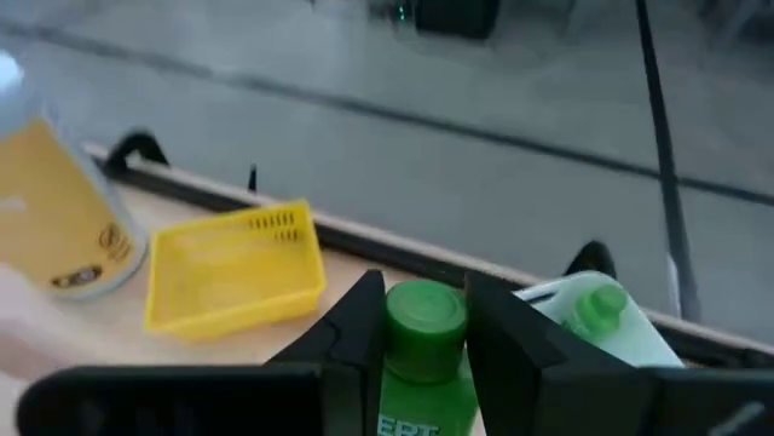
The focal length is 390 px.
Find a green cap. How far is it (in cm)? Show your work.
Location: (426, 304)
Edges: (425, 382), (427, 281)
Span in the image = √((427 − 425)² + (382 − 281)²) = 101 px
Actual span ≈ 2.3 cm
Distance = focal length × actual span ÷ span in the image = 390 × 2.3 ÷ 101 = 8.9 cm
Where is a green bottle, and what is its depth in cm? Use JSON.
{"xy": [593, 321], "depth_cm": 31.9}
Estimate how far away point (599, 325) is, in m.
0.317
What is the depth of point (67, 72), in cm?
214.0
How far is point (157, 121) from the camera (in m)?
1.890
